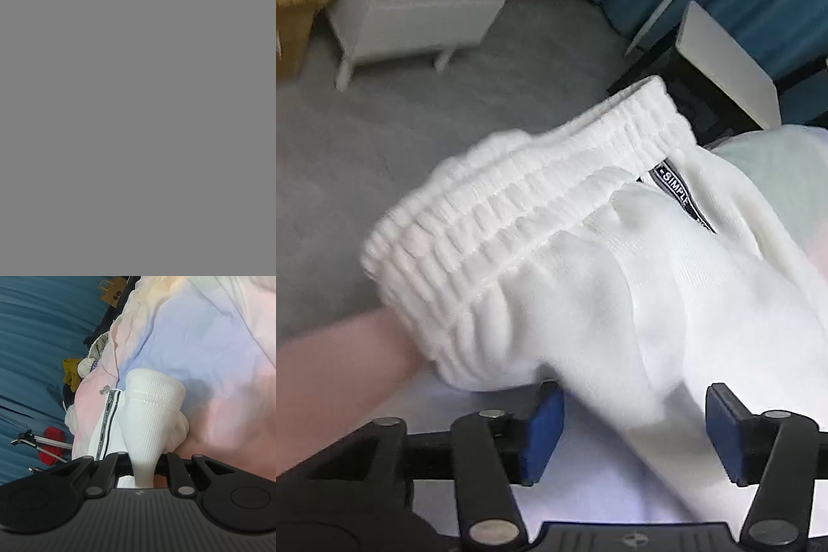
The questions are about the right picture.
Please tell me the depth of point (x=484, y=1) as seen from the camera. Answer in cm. 101.1
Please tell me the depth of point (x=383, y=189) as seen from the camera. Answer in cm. 100.3
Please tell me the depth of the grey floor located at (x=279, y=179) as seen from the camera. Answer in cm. 88.0
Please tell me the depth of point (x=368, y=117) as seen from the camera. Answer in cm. 105.2
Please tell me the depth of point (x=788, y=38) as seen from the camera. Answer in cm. 139.2
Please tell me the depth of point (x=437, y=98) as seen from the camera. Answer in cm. 118.4
